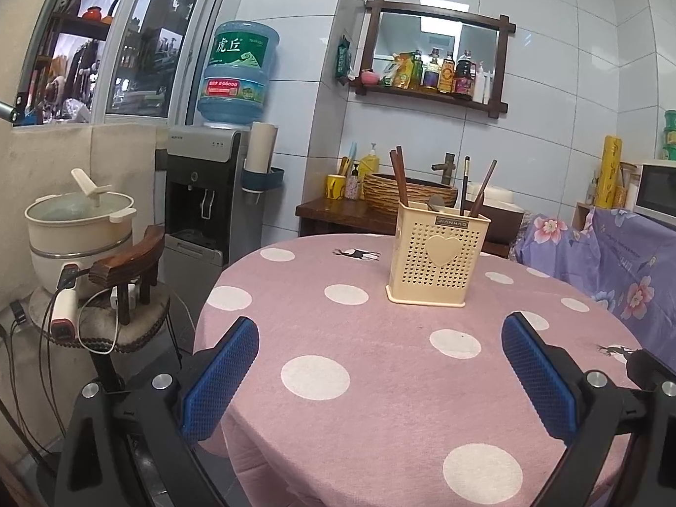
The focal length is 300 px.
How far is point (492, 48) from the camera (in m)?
1.281
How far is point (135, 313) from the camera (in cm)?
42.4
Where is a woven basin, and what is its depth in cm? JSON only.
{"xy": [380, 190], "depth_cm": 110.8}
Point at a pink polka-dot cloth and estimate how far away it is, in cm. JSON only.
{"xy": [383, 417], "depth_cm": 24.2}
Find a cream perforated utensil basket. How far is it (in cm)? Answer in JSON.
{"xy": [438, 245], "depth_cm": 45.9}
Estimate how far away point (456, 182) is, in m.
1.459
